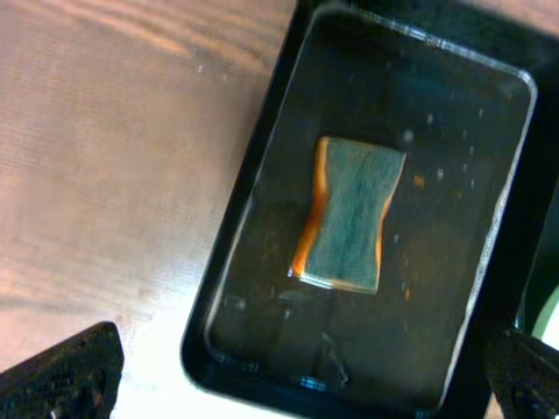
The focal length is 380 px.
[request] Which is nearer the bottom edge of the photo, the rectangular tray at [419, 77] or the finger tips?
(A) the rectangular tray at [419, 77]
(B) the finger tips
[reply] B
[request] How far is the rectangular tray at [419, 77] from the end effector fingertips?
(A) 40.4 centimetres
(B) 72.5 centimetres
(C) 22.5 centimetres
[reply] C
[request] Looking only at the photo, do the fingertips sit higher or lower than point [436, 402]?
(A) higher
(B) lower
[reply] A
